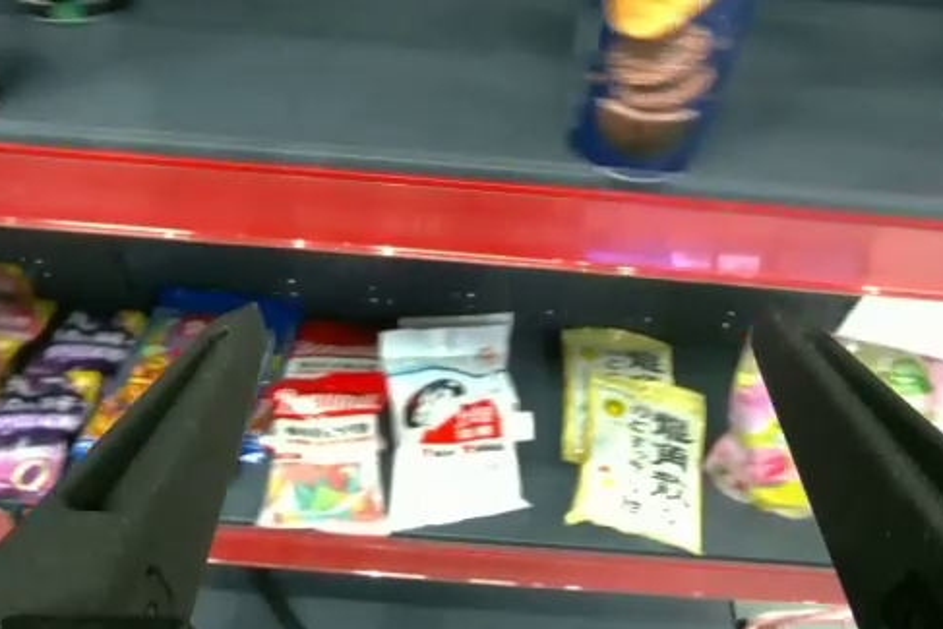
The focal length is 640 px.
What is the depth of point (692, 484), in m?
0.655
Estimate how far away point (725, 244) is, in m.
0.314
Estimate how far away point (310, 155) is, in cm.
31.5
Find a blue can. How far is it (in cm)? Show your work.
Location: (653, 78)
Endpoints: (591, 66), (719, 97)
Size in the image = sqrt((719 - 591)^2 + (97 - 66)^2) = 132 px
Real size ≈ 5.8 cm
Distance = focal length * real size / size in the image = 640 * 5.8 / 132 = 28.1 cm
